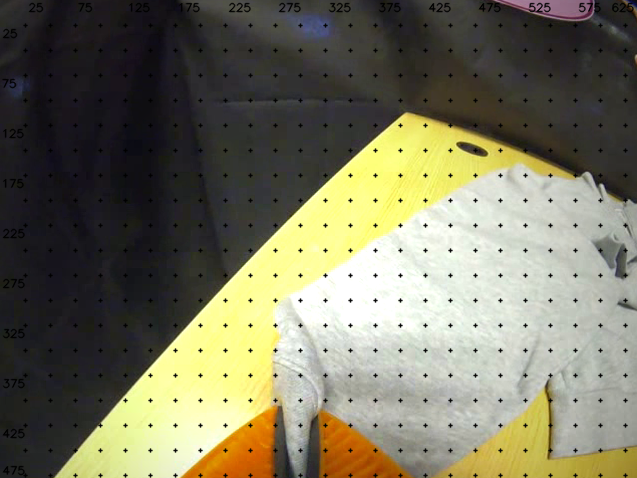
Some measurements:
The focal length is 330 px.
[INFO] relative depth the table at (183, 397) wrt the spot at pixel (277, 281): -8 cm
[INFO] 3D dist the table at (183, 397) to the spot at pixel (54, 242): 31 cm
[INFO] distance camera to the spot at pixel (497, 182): 34 cm
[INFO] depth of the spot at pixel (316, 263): 23 cm
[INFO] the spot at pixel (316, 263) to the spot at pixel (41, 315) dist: 37 cm
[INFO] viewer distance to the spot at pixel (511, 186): 34 cm
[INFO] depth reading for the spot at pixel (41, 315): 29 cm
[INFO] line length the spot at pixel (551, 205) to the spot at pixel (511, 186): 6 cm
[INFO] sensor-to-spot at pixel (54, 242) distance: 30 cm
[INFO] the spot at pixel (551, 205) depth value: 31 cm
